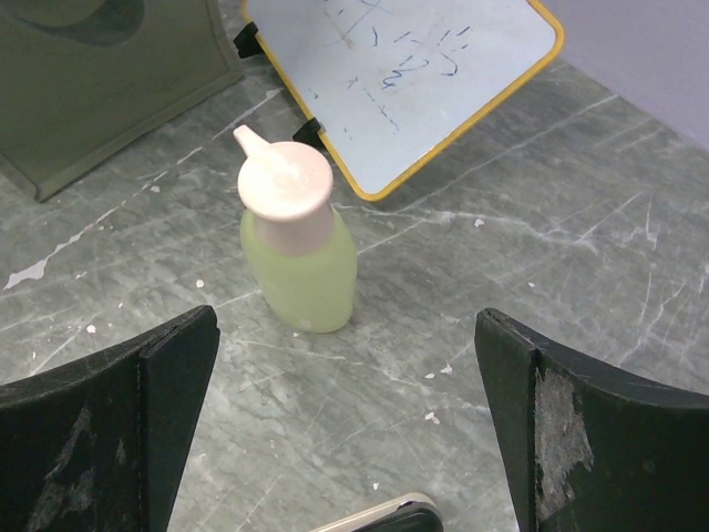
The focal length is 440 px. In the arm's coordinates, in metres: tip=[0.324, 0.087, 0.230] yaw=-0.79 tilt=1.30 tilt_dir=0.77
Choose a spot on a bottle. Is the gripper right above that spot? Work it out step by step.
Bottle: at (296, 241)
Going straight down, the gripper lands at: (345, 394)
Error right in the picture ≈ -0.031 m
Error up in the picture ≈ 0.060 m
Picture right, in the arm's axes = (cos(yaw), sin(yaw)) = (cos(-0.79), sin(-0.79)) = (0.704, -0.710)
Picture up, in the arm's axes = (-sin(yaw), cos(yaw)) = (0.710, 0.704)
Move = error right × picture right + error up × picture up = -0.031 × (0.704, -0.710) + 0.060 × (0.710, 0.704) = (0.021, 0.064) m
Goal = tip + move = (0.324, 0.087) + (0.021, 0.064) = (0.345, 0.151) m
Distance to move = √(0.021² + 0.064²) = 0.067 m
Lined up (within 0.02 m)? 0.067 ≥ 0.02, so no
